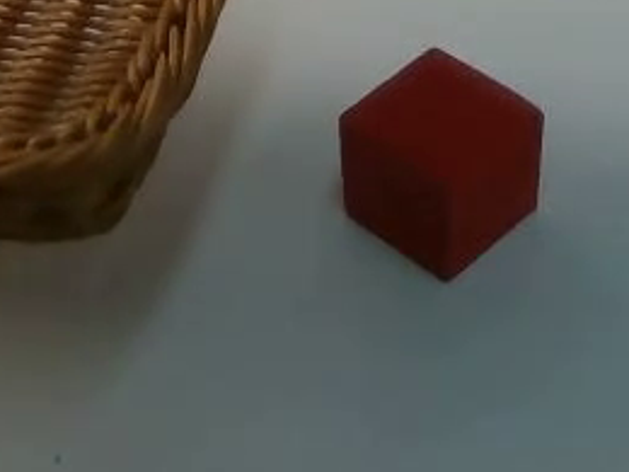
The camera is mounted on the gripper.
The point at [516, 211] and the point at [146, 315]: distance in inches? A rough figure will do.
5 inches

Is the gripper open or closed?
Can't tell; no gripper visible

Distance between the cube near [439, 158] and the point at [405, 294] please
(Unit: inches) A rough figure will do.
2 inches

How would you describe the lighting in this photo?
Dim, with soft shadows

how far is the point at [456, 395] from the point at [76, 330] in real life
(Unit: inches) A rough figure will do.
5 inches

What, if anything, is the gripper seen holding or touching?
The gripper isn't in view, and nothing is seen being held or touched by it.

From where this photo was taken, how far away is the cube near [439, 158] in inches? A rough figure will do.
19 inches

